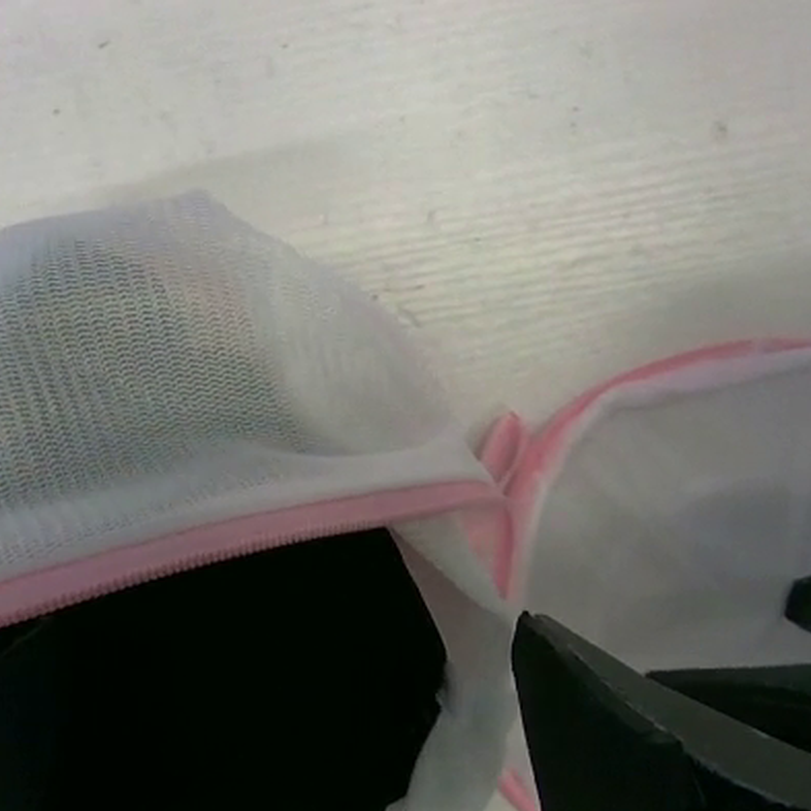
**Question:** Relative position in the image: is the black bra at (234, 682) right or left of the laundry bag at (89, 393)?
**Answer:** Right

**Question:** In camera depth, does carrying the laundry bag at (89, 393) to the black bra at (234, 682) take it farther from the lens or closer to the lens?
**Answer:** Farther

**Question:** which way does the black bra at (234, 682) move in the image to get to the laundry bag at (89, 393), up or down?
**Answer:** Up

